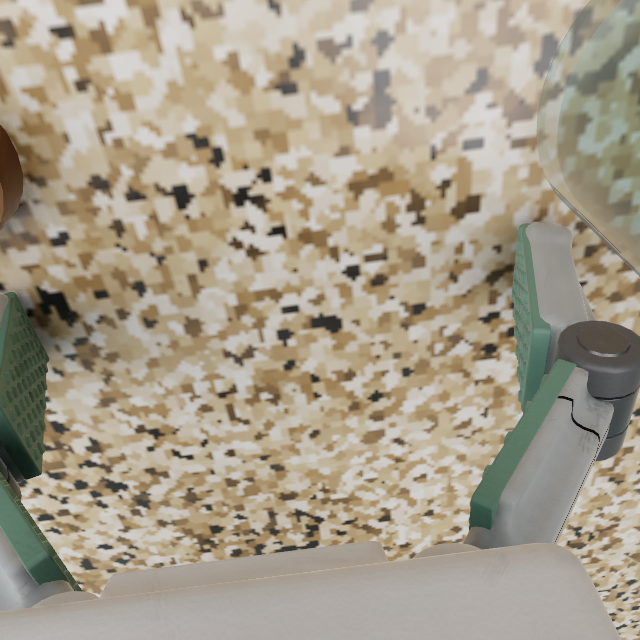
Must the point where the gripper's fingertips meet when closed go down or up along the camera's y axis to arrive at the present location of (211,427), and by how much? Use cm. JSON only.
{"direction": "down", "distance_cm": 4.5}

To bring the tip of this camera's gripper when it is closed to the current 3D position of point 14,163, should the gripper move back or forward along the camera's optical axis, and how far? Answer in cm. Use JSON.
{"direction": "back", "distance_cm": 2.6}

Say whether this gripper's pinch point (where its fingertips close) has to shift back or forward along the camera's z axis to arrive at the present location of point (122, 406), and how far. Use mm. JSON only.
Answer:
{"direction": "forward", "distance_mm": 24}

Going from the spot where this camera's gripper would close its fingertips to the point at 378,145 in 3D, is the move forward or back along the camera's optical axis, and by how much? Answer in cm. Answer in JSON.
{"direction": "back", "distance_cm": 2.0}

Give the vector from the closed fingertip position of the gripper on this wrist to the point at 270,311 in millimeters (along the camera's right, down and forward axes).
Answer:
(-1, 5, 6)

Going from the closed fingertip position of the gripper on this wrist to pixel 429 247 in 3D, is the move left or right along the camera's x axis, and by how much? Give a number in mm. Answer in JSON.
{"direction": "right", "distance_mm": 45}

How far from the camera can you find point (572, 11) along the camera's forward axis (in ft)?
0.404

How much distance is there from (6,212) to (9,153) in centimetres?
1.4

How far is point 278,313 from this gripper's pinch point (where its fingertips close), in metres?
0.009

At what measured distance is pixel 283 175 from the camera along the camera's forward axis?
0.140 meters

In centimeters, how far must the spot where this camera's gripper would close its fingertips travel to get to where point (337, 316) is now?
2.2

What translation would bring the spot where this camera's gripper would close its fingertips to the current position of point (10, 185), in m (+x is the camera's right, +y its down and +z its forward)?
(-0.060, -0.024, -0.028)

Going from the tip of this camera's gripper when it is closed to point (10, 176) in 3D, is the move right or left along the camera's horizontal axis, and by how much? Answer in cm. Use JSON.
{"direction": "left", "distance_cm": 6.0}

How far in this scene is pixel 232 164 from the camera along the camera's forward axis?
138 mm

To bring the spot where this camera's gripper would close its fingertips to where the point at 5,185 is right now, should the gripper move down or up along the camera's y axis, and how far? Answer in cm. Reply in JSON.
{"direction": "up", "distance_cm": 2.4}

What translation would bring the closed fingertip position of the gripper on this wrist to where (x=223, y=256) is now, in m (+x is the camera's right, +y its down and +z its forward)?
(-0.013, -0.010, -0.005)

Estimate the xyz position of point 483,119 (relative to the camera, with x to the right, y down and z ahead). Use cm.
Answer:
(4.1, -5.0, 13.6)

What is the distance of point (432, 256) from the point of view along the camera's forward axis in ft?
0.514
